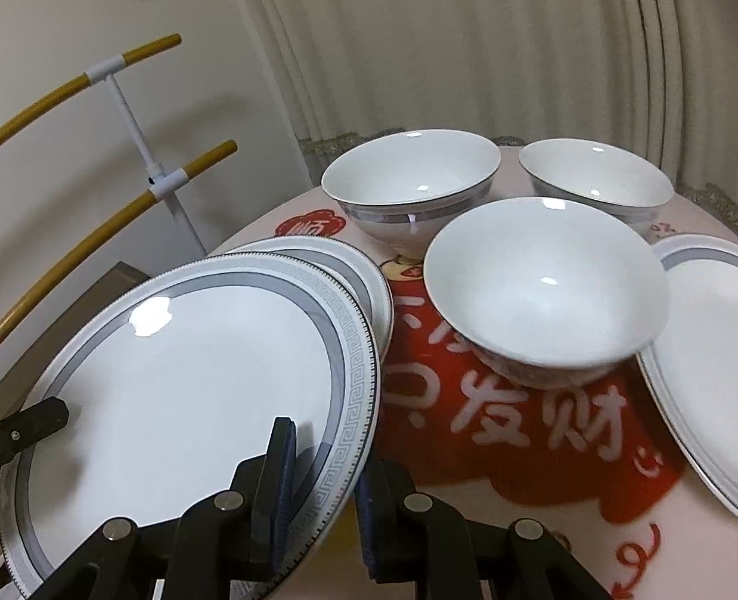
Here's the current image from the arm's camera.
Compare the depth of the point at (427, 126) and the point at (415, 434). Which is farther? -> point at (427, 126)
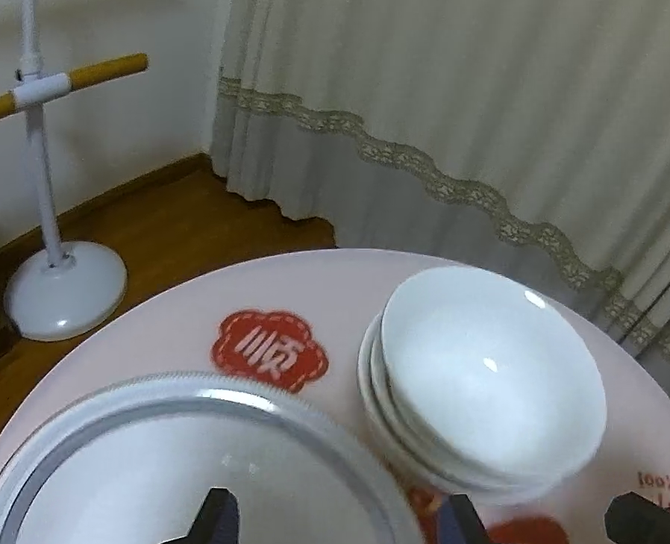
Compare the depth of the point at (506, 237) and the point at (586, 149). Which is farther? -> point at (506, 237)
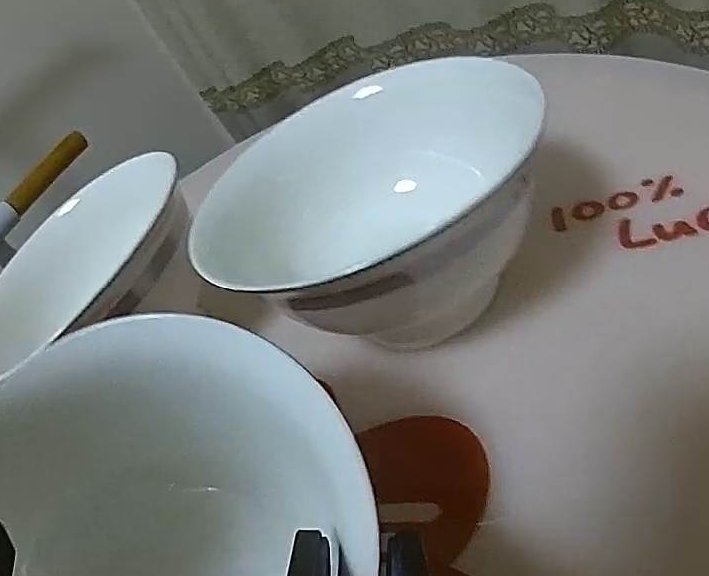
Compare the depth of the point at (444, 425) and the point at (288, 400). Which is farther? -> point at (444, 425)
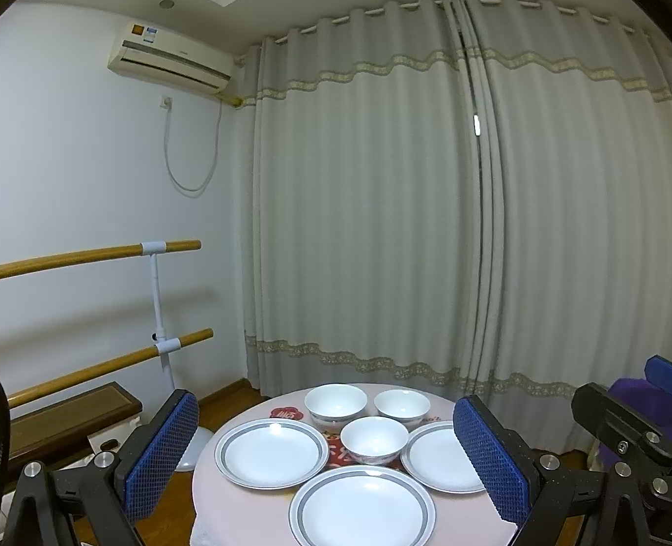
Compare the depth of the point at (333, 220) and the point at (279, 378). Which is farther? -> point at (279, 378)
